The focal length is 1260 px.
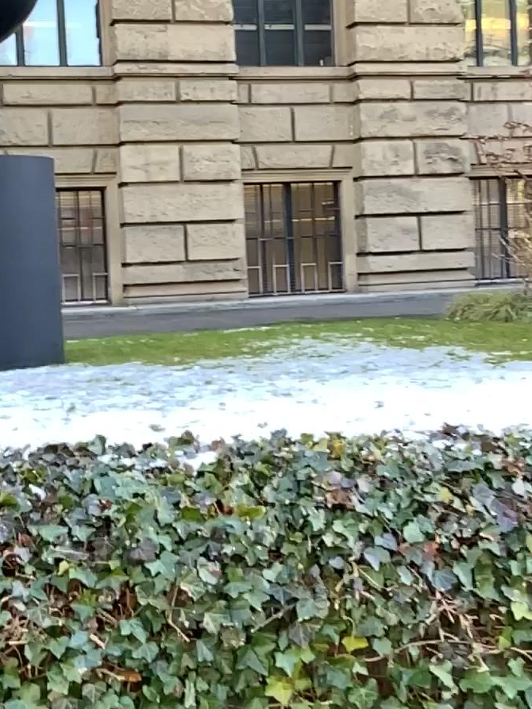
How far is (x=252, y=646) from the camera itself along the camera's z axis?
2.53 metres

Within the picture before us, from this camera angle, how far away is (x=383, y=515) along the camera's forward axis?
8.94ft

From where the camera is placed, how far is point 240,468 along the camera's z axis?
9.24 feet

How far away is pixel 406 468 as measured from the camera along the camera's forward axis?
2913mm

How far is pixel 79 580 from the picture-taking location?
2485 millimetres
